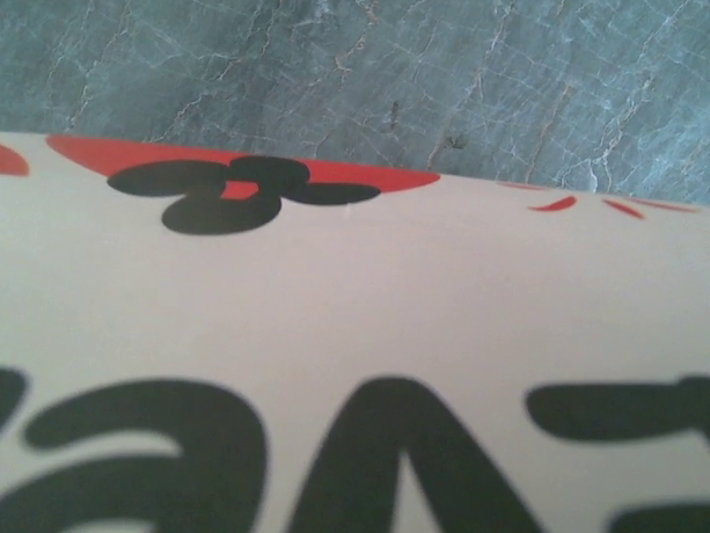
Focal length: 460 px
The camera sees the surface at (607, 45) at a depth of 248 mm.
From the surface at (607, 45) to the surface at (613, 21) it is 13 mm.
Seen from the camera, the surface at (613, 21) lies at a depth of 247 mm.
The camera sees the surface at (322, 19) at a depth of 241 mm.
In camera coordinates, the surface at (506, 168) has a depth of 254 mm.
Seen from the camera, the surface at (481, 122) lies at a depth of 251 mm.
